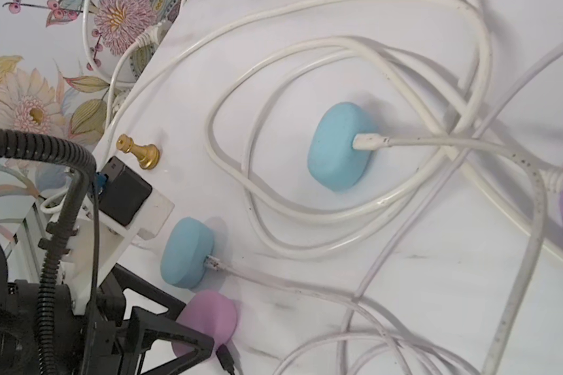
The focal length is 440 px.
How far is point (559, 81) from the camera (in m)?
0.253
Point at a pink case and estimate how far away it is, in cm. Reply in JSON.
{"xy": [209, 313], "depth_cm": 34.8}
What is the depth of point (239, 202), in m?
0.394
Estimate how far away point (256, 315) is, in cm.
34.3
